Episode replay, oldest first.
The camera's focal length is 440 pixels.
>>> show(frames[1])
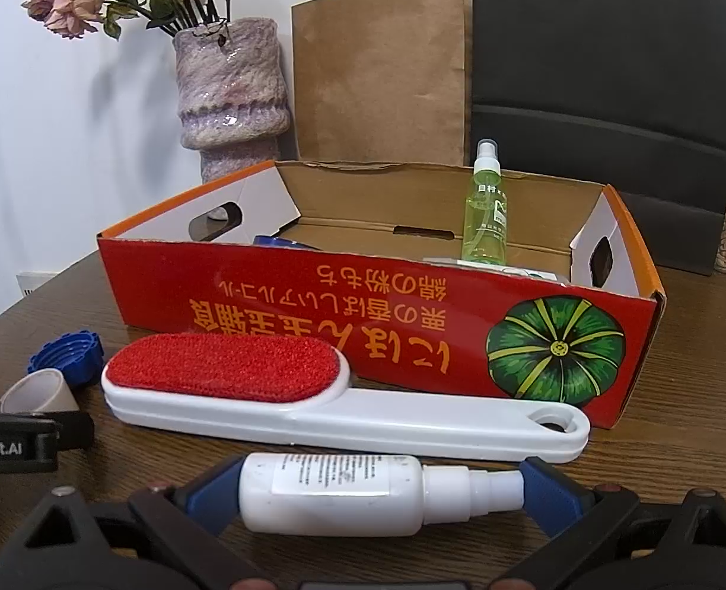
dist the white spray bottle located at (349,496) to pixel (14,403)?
about 21.1 cm
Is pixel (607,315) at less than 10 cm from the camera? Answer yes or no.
no
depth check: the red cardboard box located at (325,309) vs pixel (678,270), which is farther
pixel (678,270)
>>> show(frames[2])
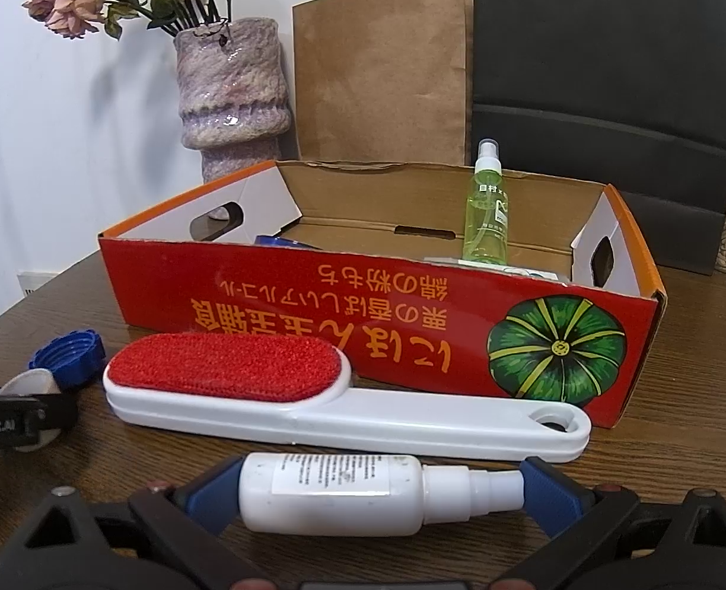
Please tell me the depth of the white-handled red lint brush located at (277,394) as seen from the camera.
about 17.6 cm
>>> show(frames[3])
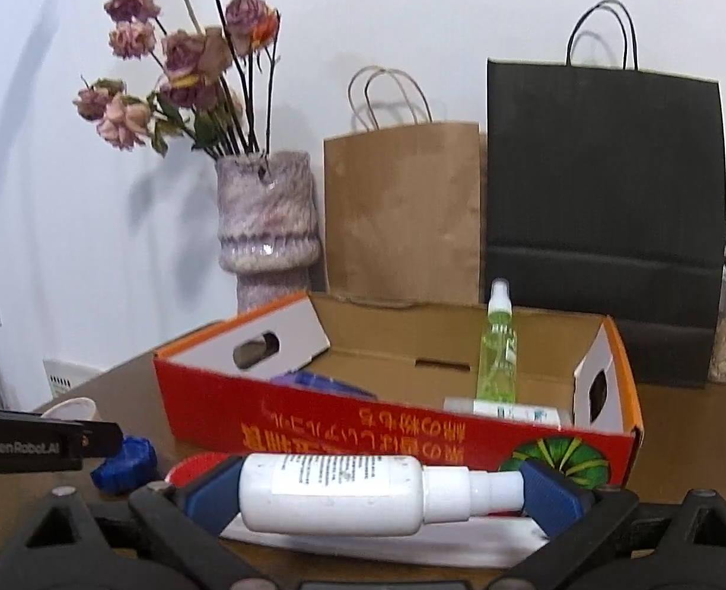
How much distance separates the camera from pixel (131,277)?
about 81.0 cm
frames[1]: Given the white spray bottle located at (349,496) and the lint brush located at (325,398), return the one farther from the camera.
the lint brush
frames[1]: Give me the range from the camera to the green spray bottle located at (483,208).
about 31.6 cm
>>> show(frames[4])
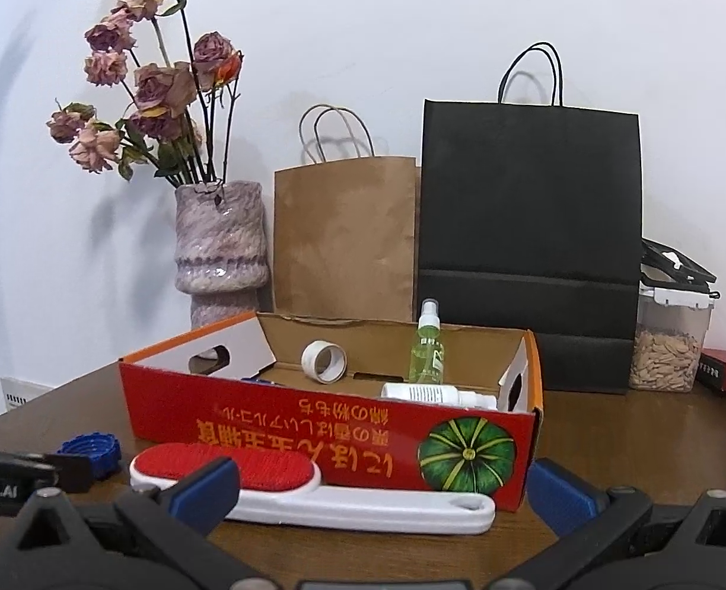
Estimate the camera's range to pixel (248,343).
about 50.8 cm
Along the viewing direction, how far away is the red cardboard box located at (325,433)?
about 27.2 cm
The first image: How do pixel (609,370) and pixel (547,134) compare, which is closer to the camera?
pixel (609,370)
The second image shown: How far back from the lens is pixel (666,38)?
about 27.0 cm
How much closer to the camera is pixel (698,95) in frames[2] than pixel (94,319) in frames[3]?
61.8 cm
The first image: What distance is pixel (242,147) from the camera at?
about 48.0 cm
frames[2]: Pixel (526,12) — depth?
about 31.5 cm
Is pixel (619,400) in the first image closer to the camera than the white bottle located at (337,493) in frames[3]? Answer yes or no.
no
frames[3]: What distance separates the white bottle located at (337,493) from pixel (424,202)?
about 41.6 cm
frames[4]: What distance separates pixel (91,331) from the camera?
about 80.7 cm
